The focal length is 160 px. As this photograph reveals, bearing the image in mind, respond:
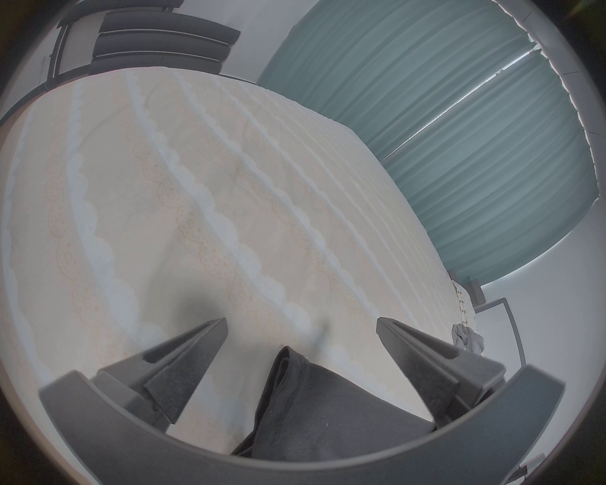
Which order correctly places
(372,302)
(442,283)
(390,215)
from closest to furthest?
(372,302)
(390,215)
(442,283)

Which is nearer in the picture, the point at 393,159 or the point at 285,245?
the point at 285,245

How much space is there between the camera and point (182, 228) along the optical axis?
0.304 feet

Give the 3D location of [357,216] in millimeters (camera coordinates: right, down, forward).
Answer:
(92, -44, 271)

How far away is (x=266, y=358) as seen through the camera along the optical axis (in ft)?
0.300

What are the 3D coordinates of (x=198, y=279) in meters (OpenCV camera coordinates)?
(-0.064, 0.023, 0.088)

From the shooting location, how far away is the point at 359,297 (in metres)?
0.179

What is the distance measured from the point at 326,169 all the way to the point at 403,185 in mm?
1368

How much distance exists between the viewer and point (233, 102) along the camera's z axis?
209 mm

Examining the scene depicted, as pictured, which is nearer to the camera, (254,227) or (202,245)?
(202,245)

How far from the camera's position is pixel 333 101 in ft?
4.076

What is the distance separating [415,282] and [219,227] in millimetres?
418

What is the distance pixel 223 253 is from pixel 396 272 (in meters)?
0.294

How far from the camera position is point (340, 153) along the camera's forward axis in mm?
412

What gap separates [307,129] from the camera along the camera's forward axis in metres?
0.345

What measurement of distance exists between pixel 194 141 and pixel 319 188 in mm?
171

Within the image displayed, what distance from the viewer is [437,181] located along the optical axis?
1119 millimetres

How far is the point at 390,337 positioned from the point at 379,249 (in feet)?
0.711

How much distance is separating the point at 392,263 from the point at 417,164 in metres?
1.381

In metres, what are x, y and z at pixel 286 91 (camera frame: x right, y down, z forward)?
(-0.186, -1.656, 1.393)

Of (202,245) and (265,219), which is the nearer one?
(202,245)

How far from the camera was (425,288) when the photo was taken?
0.383 m

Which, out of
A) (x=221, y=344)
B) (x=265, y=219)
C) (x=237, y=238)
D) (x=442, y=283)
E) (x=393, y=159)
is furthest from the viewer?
(x=393, y=159)
